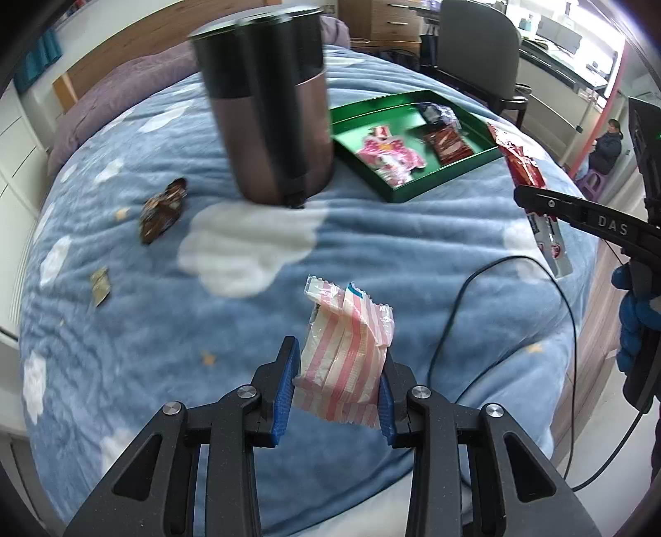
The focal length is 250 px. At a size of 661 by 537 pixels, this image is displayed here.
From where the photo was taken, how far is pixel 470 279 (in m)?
0.242

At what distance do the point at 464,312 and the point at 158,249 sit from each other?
1.224 feet

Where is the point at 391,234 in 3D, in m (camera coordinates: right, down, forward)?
(0.066, -0.049, 0.273)

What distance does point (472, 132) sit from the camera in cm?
38.0

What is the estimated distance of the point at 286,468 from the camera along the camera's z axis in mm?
176

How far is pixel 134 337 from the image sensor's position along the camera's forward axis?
228 mm

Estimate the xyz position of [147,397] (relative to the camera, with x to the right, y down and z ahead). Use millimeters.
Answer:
(-203, 130, 202)

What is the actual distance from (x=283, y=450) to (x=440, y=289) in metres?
0.214

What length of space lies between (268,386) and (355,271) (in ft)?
0.603

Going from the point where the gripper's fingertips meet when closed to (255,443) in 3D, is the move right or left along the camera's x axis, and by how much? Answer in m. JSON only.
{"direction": "left", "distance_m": 0.024}

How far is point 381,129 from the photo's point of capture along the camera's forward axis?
353 mm

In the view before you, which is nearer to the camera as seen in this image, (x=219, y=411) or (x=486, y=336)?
(x=219, y=411)

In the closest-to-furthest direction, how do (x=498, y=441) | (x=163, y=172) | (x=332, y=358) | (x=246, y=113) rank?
(x=498, y=441) → (x=332, y=358) → (x=246, y=113) → (x=163, y=172)

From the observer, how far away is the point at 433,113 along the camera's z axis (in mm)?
349

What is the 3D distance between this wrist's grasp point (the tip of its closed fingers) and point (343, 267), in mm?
135

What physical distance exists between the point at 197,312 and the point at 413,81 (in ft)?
2.254

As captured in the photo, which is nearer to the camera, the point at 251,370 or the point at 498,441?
the point at 498,441

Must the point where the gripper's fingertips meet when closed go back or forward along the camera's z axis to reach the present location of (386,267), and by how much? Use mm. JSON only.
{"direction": "forward", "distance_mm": 123}

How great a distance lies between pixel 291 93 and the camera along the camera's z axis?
138 millimetres

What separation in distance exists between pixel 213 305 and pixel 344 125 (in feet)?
1.179

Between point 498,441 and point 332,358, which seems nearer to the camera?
point 498,441

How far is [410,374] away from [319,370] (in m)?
0.036

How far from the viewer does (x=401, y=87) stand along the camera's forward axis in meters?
0.447

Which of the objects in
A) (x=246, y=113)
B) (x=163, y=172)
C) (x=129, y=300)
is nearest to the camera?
(x=246, y=113)

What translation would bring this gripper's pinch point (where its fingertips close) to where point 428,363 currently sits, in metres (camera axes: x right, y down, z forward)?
(0.091, 0.045, 0.085)

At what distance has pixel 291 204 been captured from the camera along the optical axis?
29.2 cm

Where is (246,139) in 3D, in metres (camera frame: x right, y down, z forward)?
(-0.088, -0.144, 0.225)
